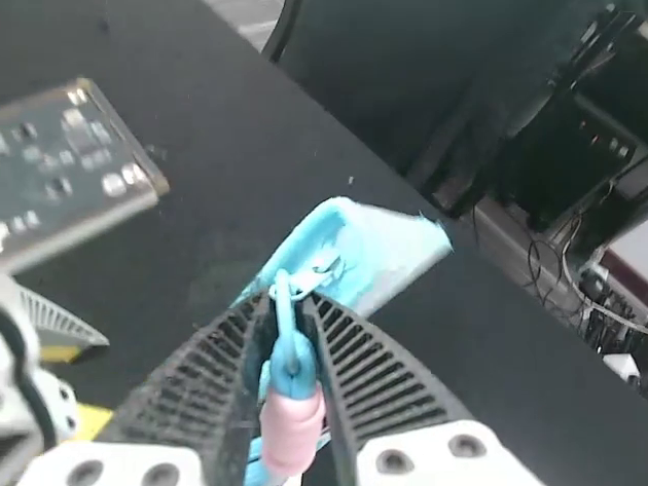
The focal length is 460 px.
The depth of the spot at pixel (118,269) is 33.6 centimeters.
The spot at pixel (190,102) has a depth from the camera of 45.4 centimeters.
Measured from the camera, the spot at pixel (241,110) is 46.9 centimeters away.
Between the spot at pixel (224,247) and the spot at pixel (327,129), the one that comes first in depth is the spot at pixel (224,247).
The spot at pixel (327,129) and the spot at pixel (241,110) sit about 9.1 centimeters from each other.
